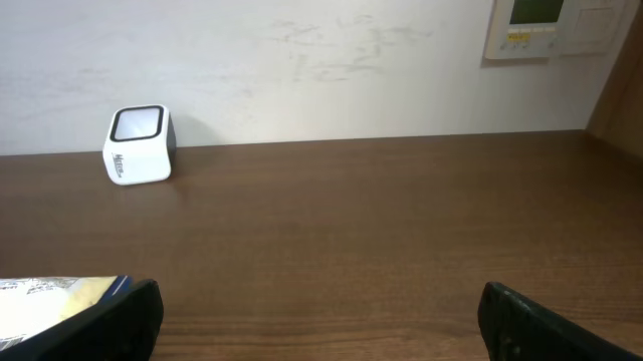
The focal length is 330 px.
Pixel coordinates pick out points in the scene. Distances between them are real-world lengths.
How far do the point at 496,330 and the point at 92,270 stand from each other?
0.39 meters

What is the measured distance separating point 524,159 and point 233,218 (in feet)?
1.55

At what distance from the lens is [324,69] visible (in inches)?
22.26

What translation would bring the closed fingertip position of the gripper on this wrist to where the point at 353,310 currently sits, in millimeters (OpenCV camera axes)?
(31, 83, 197)

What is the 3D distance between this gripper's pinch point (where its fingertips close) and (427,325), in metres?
0.22

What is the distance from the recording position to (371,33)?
539mm

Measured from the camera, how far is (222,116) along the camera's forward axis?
1.970 ft

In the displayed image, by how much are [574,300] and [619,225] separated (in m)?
0.17

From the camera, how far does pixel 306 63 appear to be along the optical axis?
1.835 feet

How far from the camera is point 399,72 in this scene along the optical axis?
574mm

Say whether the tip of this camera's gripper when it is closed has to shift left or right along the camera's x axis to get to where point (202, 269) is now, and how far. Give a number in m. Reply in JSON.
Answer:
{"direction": "left", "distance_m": 0.122}

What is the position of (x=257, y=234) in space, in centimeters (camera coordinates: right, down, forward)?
(-7.3, 6.6, 38.9)

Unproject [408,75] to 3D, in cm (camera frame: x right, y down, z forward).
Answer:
(15.9, -18.4, 57.7)

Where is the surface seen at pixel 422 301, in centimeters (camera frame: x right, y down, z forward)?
(9.5, 11.2, 29.7)

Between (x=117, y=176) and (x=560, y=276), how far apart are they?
1.899 ft

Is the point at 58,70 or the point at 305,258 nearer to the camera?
the point at 305,258

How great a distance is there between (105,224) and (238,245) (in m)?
0.19

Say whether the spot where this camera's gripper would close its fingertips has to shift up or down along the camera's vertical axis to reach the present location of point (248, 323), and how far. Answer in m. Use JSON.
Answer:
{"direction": "down", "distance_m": 0.091}

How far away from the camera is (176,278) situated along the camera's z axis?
1.086 ft

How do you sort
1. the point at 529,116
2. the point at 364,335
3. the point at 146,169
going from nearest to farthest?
the point at 364,335, the point at 146,169, the point at 529,116

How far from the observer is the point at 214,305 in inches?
11.83

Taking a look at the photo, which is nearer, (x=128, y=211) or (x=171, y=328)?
(x=171, y=328)

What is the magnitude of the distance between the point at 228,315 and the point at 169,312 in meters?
0.06

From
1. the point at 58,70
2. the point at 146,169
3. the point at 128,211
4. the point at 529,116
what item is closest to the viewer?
the point at 128,211

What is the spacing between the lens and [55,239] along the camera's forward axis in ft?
1.28

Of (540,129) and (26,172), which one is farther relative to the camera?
(540,129)

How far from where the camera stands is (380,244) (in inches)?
14.49
